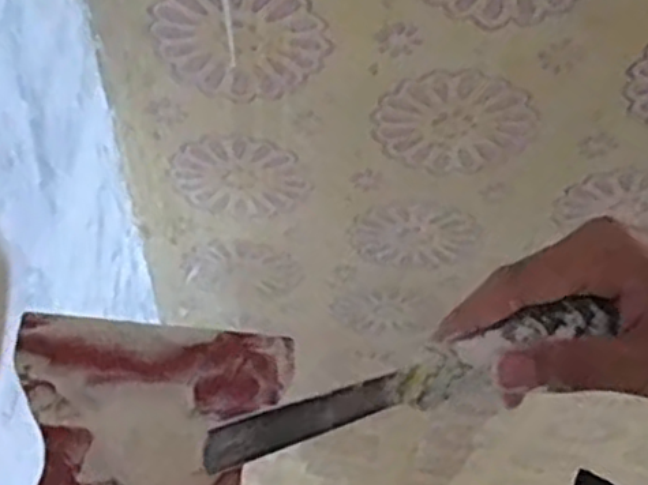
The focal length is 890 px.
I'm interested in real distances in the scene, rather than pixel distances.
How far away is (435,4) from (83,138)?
225mm

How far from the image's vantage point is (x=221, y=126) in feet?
2.015

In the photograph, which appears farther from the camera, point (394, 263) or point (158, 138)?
point (394, 263)

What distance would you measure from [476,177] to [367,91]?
0.404 feet

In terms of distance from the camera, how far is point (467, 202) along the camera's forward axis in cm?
67.7

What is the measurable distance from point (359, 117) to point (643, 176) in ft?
0.676

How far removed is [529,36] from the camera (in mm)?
511

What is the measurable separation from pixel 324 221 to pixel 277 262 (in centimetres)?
8.7

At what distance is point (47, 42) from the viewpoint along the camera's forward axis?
0.444m

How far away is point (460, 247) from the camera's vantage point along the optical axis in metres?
0.744

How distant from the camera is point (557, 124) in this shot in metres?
0.587

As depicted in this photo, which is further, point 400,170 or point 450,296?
point 450,296

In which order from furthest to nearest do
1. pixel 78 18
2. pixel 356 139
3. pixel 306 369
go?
1. pixel 306 369
2. pixel 356 139
3. pixel 78 18

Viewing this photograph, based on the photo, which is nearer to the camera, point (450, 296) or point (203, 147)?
point (203, 147)

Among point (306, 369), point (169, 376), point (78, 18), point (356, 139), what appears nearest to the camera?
point (169, 376)

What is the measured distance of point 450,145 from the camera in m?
0.616

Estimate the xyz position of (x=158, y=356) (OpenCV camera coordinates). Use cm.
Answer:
(-7.4, 5.1, 40.1)

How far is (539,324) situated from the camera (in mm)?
371

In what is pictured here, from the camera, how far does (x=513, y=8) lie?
0.493 metres

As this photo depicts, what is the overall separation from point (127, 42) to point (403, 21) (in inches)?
6.58

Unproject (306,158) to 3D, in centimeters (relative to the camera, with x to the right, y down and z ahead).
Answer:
(-1.3, -6.1, 64.2)

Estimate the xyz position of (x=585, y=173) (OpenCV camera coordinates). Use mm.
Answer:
(185, -49, 629)

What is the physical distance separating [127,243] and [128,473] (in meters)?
0.368
